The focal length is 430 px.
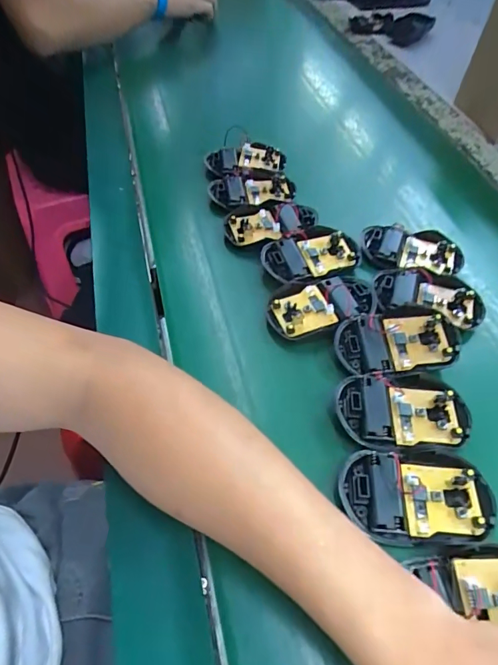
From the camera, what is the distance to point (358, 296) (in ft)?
1.25

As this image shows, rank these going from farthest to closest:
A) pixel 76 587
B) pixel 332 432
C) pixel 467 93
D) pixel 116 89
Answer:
pixel 116 89, pixel 467 93, pixel 76 587, pixel 332 432

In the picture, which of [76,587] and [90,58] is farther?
[90,58]

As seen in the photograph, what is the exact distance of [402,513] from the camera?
0.27m

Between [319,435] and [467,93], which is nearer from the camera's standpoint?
[319,435]

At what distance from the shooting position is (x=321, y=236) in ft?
1.41

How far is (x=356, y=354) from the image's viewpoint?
339 mm

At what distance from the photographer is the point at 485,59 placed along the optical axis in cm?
55.2

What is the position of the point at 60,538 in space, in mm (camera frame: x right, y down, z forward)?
(-185, 202, 422)

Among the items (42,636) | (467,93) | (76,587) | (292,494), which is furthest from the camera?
(467,93)

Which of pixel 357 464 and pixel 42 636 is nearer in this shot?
pixel 357 464

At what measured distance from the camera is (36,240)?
3.501ft

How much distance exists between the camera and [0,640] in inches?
12.51

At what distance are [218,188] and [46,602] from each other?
1.426 feet

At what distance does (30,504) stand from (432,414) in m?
0.40

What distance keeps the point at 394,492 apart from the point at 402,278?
0.20 m

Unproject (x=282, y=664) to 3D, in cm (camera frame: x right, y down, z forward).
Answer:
(1.8, 17.9, 23.1)

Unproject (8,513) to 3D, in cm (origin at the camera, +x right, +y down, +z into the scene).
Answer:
(-23.6, 17.7, 42.0)

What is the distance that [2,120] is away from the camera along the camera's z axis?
968mm

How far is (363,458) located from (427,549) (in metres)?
0.06

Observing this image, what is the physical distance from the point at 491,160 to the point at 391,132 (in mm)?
351

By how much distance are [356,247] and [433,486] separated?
233 mm

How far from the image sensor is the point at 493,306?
1.307 feet
